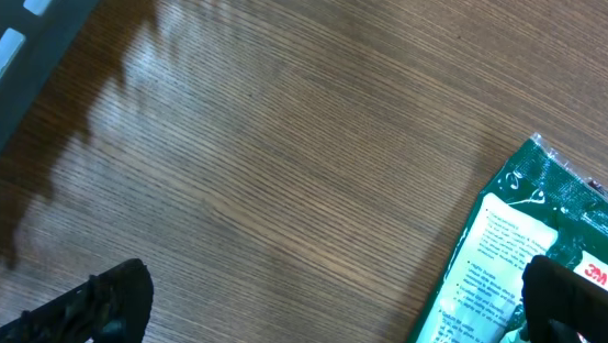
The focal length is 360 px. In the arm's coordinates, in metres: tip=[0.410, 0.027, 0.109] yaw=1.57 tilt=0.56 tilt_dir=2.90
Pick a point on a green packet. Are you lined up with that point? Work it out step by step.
Green packet: pixel (545, 212)
Where the gripper would land: (307, 225)
Gap right in the image: about 0.153 m
Gap up in the image: about 0.007 m
Image right, in the arm's axes = (cos(yaw), sin(yaw)) = (cos(1.57), sin(1.57)) = (0.001, 1.000)
Image up, in the arm's axes = (-sin(yaw), cos(yaw)) = (-1.000, 0.001)
Move = gap right * image right + gap up * image up = 0.153 * (0.001, 1.000) + 0.007 * (-1.000, 0.001) = (-0.007, 0.153) m
Goal = tip + move = (0.410, 0.027) + (-0.007, 0.153) = (0.403, 0.180) m
Distance to move = sqrt((-0.007)^2 + 0.153^2) = 0.153 m
Lined up (within 0.02 m)? 0.153 >= 0.02, so no
